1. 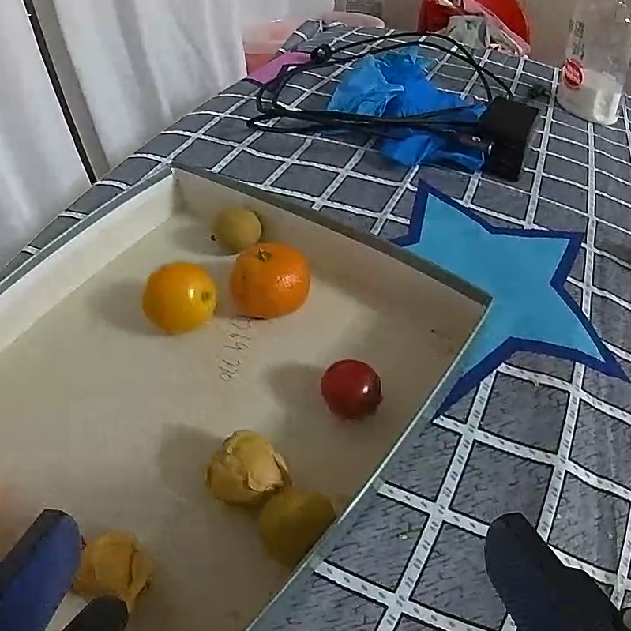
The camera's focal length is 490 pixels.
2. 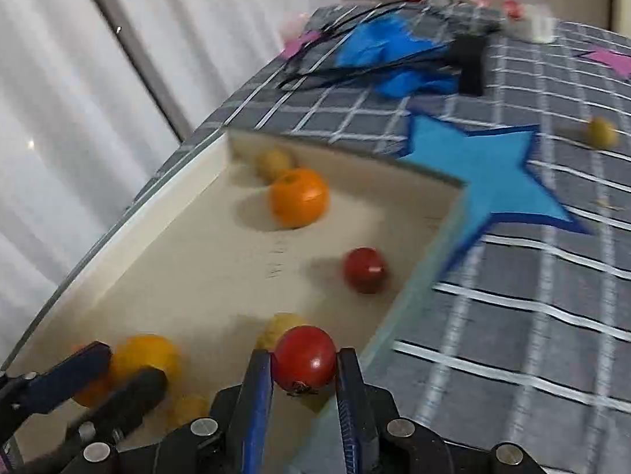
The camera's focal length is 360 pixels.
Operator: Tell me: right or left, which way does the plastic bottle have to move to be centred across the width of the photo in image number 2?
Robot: left
